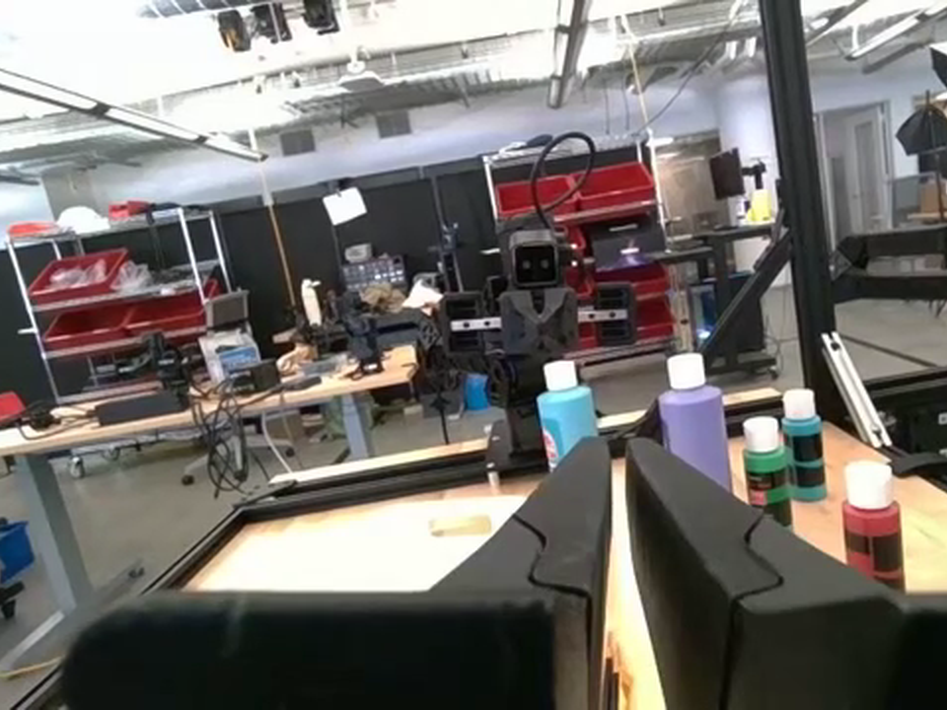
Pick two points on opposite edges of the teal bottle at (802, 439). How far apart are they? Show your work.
Real span ≈ 10.1 cm
Endpoints: (799, 389), (807, 499)
Apparent span = sqrt((807 - 799)^2 + (499 - 389)^2) = 110 px
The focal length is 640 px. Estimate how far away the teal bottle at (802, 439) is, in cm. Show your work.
Depth = focal length * real span / apparent span = 640 * 10.1 / 110 = 58.8 cm
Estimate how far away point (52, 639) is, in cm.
229.4
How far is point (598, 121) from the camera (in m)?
4.880
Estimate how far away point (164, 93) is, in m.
4.334
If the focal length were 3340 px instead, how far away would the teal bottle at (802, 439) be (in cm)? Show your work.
Depth = focal length * real span / apparent span = 3340 * 10.1 / 110 = 306.7 cm
